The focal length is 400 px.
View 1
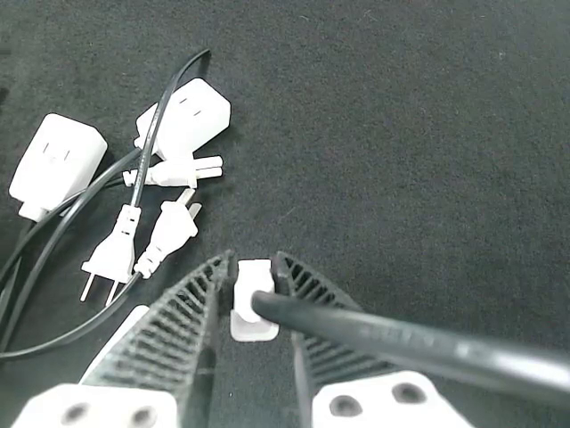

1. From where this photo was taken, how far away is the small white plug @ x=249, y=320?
Estimated at 12.0 centimeters.
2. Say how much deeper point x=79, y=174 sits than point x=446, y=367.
14.1 centimeters farther.
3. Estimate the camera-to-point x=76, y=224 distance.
I'd say 21.7 centimeters.
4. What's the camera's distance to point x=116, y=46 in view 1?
Close to 26.1 centimeters.
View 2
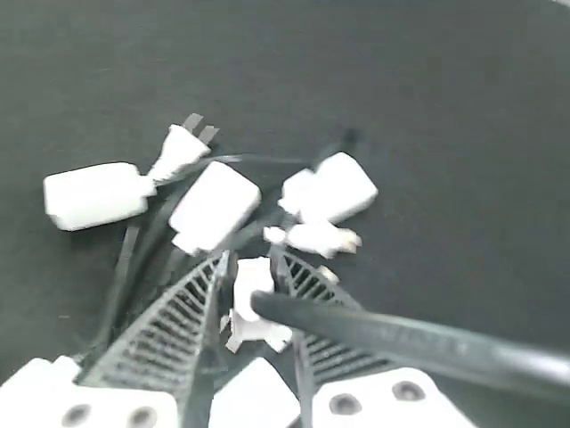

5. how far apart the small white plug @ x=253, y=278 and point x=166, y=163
Looks like 15.9 centimeters.
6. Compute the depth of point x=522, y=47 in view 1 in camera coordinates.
Somewhere near 29.3 centimeters.
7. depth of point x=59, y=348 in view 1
I'd say 19.5 centimeters.
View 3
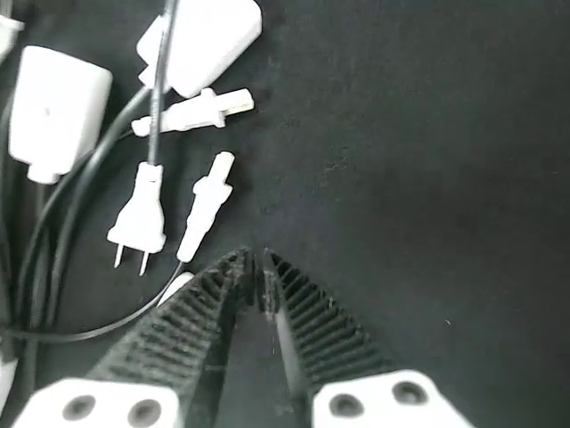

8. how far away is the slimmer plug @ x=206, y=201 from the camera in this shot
17.8 centimeters from the camera.
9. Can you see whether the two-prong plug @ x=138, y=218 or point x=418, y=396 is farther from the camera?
I'd go with the two-prong plug @ x=138, y=218.
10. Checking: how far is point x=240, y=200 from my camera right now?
I'd say 19.3 centimeters.
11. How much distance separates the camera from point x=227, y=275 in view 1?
The depth is 12.0 centimeters.
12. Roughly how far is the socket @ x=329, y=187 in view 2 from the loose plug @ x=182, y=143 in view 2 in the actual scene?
They're about 10.0 centimeters apart.
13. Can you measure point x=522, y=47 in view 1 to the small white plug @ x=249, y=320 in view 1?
roughly 29.3 centimeters
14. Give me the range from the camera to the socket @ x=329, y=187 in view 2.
Maybe 24.6 centimeters.
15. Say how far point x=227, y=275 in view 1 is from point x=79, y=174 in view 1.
The distance is about 12.9 centimeters.
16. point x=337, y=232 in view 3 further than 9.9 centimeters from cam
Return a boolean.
true
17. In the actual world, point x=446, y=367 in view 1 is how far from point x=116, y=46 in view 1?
26.8 centimeters or so.
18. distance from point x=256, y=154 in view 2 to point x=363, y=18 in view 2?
Just about 15.6 centimeters.
